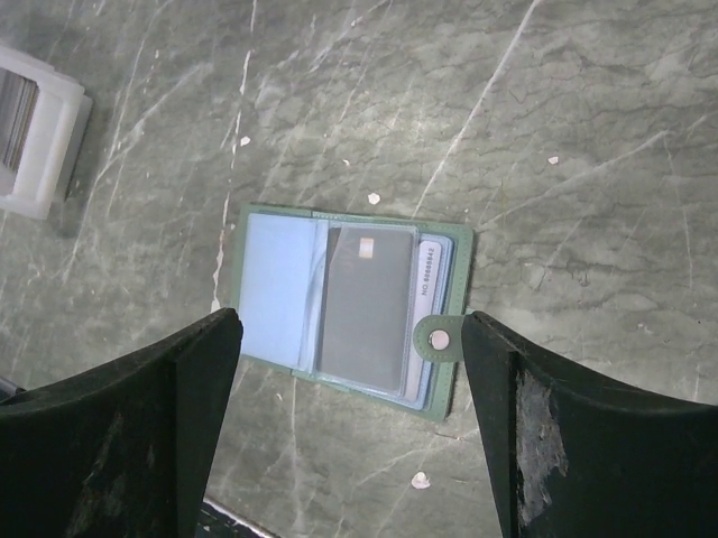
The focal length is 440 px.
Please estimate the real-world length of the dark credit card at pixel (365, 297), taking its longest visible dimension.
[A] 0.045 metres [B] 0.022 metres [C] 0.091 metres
C
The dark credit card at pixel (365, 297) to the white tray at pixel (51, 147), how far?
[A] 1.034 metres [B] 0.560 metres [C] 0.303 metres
C
